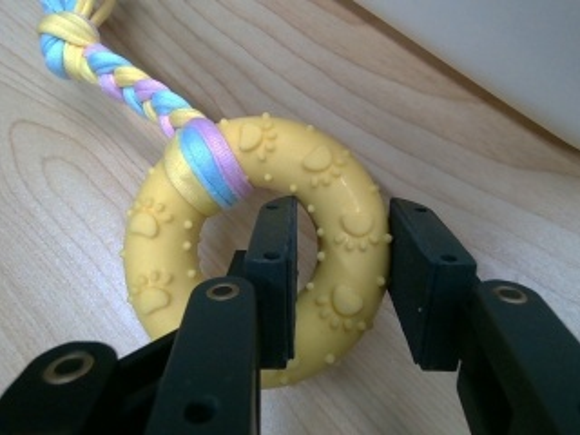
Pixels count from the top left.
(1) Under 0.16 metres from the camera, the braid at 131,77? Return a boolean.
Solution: true
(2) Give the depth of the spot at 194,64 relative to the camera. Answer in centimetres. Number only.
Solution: 15.2
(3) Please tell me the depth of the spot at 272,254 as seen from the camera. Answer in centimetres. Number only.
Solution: 7.7
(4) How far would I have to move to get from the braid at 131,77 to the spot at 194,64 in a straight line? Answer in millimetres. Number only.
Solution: 47
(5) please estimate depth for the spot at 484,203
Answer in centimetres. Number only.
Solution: 12.6
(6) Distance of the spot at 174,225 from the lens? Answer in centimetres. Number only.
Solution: 9.4
